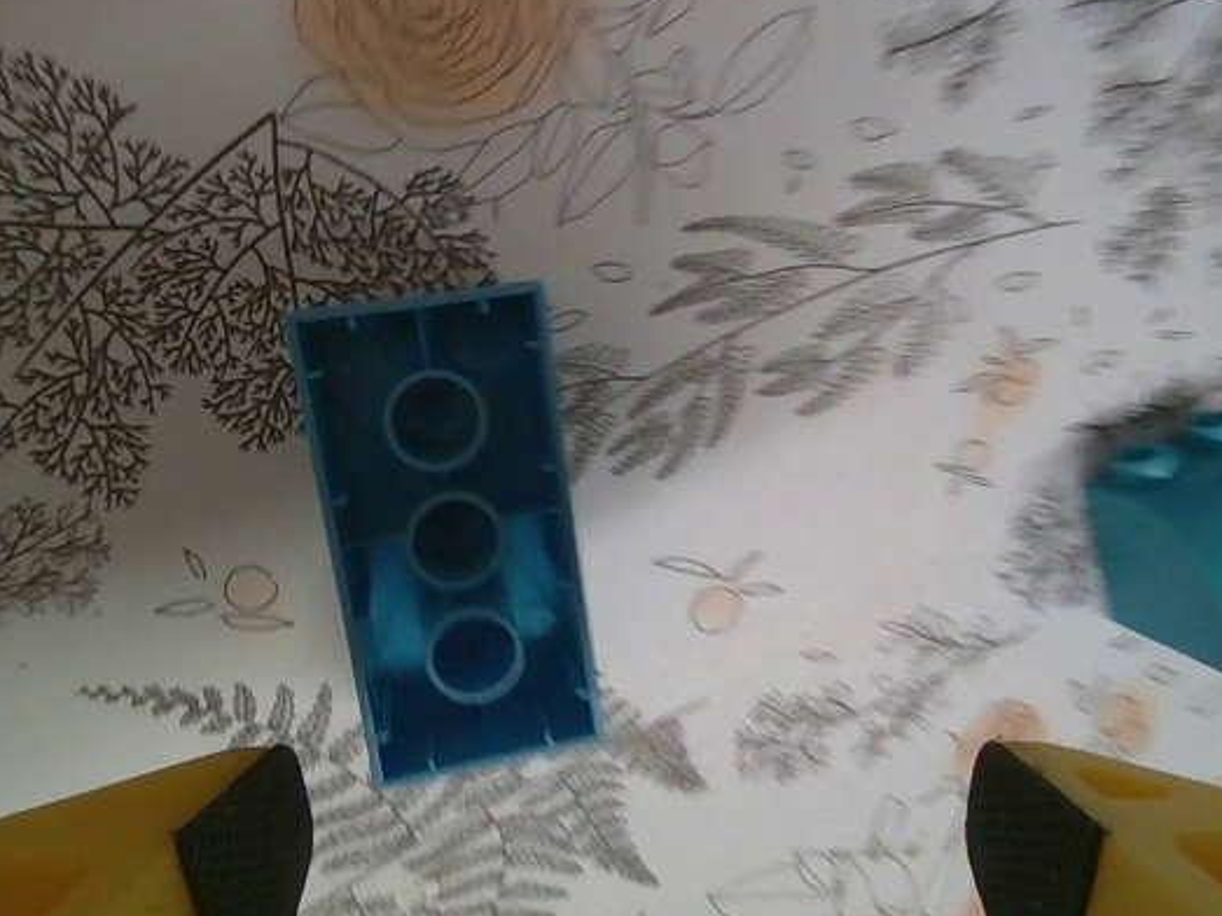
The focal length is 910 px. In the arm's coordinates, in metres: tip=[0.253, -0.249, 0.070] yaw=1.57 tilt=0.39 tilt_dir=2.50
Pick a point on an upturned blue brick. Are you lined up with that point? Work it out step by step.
Upturned blue brick: at (449, 536)
Where the gripper would land: (579, 675)
Offset right in the picture ≈ -0.017 m
Offset up in the picture ≈ 0.020 m
Picture right, in the arm's axes = (cos(yaw), sin(yaw)) = (cos(1.57), sin(1.57)) = (0.001, 1.000)
Picture up, in the arm's axes = (-sin(yaw), cos(yaw)) = (-1.000, 0.001)
Move = offset right × picture right + offset up × picture up = -0.017 × (0.001, 1.000) + 0.020 × (-1.000, 0.001) = (-0.020, -0.017) m
Target = tip + move = (0.253, -0.249) + (-0.020, -0.017) = (0.233, -0.266) m
Distance to move = √((-0.020)² + (-0.017)²) = 0.026 m
Lined up (within 0.02 m)? 0.026 ≥ 0.02, so no
